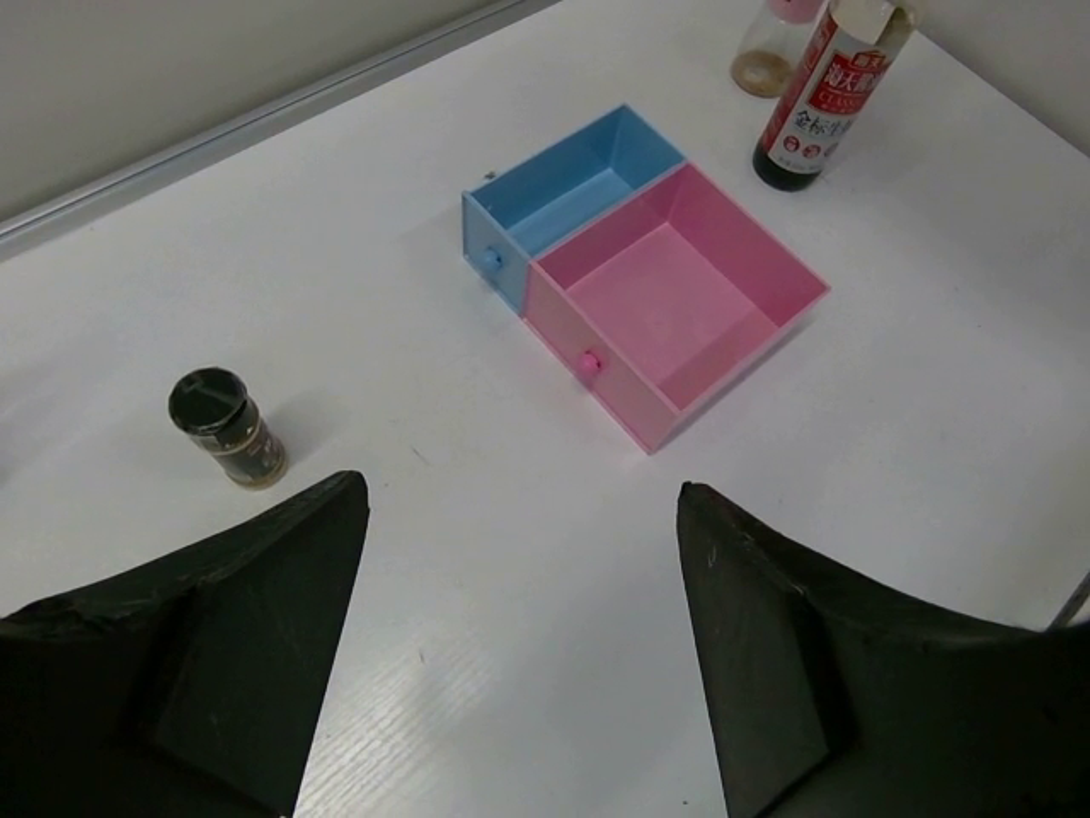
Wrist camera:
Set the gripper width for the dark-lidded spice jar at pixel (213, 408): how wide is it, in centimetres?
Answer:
3.8 centimetres
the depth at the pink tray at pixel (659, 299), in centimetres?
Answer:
54.9 centimetres
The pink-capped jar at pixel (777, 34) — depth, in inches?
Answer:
24.2 inches
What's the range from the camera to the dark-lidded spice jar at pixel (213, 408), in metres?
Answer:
0.362 metres
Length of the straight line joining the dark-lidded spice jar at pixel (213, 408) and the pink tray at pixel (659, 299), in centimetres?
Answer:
34.5 centimetres
